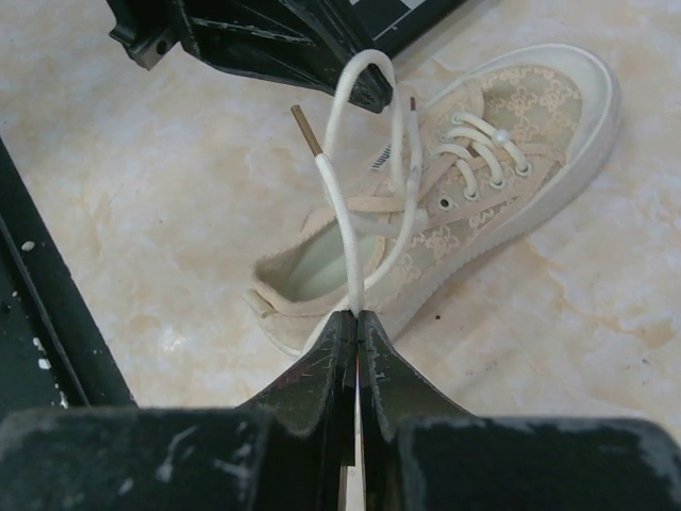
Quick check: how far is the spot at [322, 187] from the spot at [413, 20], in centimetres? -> As the crow flies, the spot at [322, 187] to the spot at [413, 20] is 13.2 centimeters.
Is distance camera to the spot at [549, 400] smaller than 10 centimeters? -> nope
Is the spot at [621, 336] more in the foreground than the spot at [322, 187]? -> yep
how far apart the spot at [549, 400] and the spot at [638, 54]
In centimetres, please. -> distance from the spot at [549, 400] to the spot at [638, 54] is roughly 23.3 centimeters
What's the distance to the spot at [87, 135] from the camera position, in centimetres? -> The spot at [87, 135] is at a depth of 38.5 centimeters.
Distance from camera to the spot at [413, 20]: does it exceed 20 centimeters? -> yep
